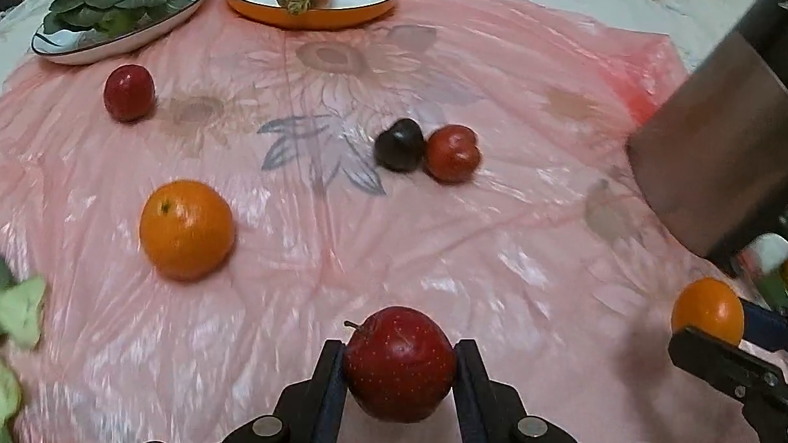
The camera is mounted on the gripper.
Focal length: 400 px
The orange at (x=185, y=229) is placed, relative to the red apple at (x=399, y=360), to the left in this shot.
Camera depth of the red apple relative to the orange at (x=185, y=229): closer.
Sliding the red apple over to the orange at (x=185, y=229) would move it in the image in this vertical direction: up.
